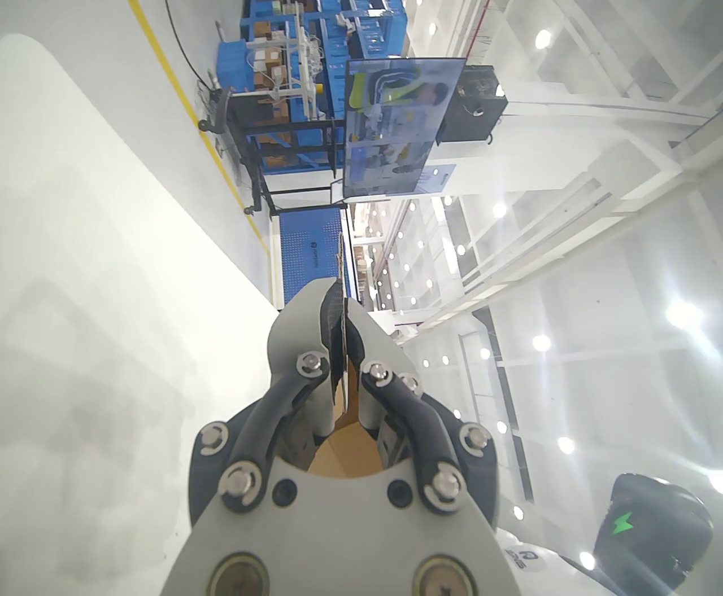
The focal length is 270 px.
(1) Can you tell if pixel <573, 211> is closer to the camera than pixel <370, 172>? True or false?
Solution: False
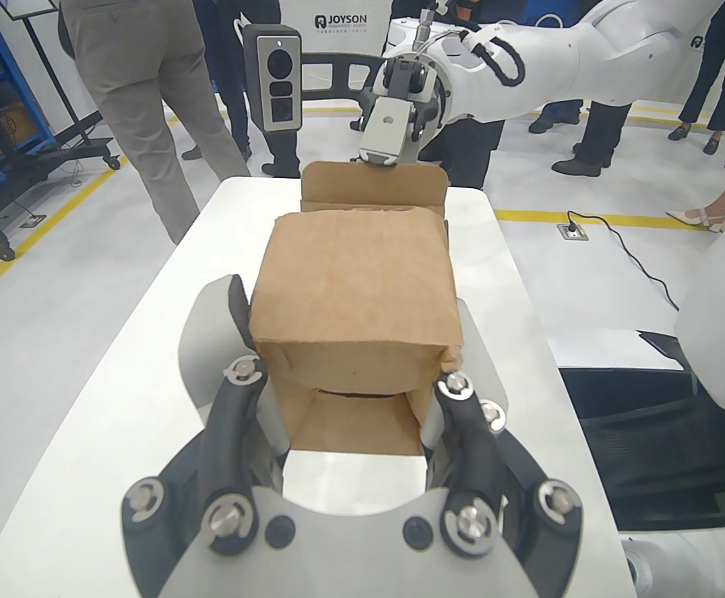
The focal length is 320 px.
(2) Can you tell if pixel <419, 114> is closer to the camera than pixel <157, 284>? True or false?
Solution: True
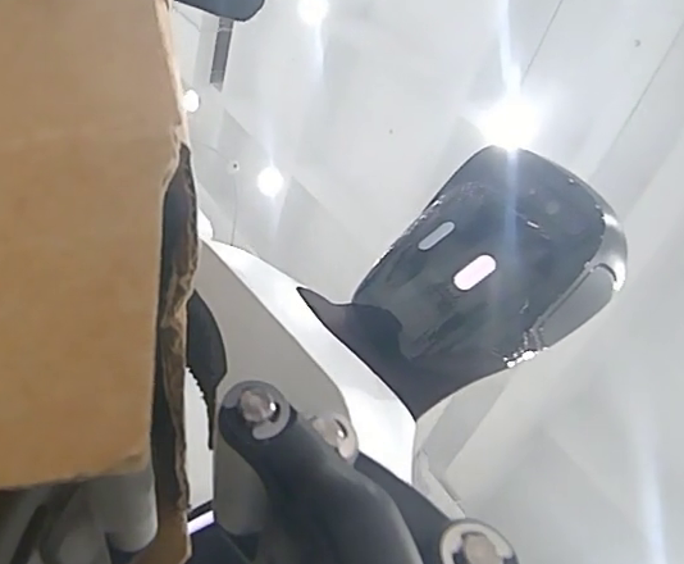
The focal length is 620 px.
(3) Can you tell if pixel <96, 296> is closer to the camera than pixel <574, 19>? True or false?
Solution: True
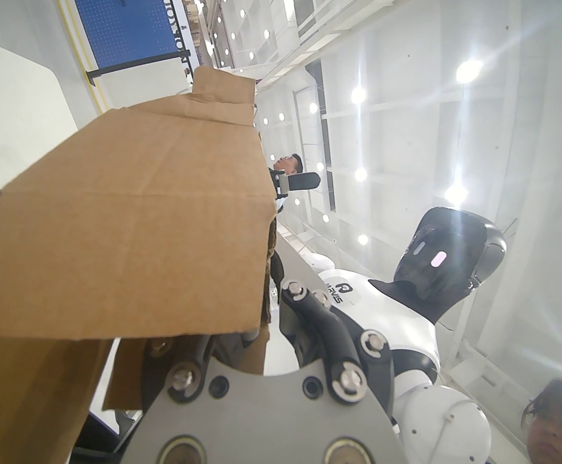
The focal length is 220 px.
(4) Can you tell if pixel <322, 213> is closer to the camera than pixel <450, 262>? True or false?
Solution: False
